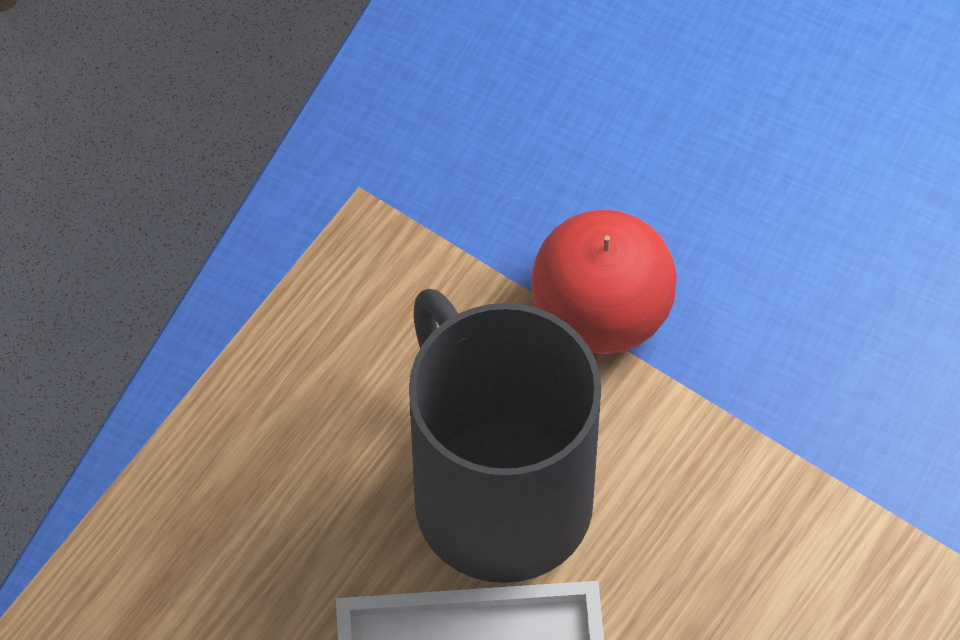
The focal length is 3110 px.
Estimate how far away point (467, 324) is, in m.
1.342
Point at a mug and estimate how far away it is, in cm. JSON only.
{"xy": [503, 418], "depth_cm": 143.2}
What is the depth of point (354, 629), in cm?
138.9
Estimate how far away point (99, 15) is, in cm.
249.1
